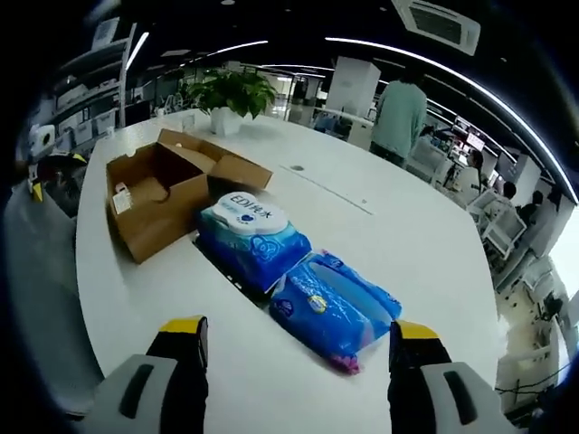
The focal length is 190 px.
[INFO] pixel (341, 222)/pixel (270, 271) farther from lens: pixel (341, 222)
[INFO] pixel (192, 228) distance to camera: 10.9 in
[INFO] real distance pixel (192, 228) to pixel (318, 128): 176.7 in
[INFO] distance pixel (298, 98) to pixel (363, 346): 263.1 in
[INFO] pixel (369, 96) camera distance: 167.0 in
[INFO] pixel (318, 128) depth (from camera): 157.1 in
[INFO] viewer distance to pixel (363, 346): 6.2 in
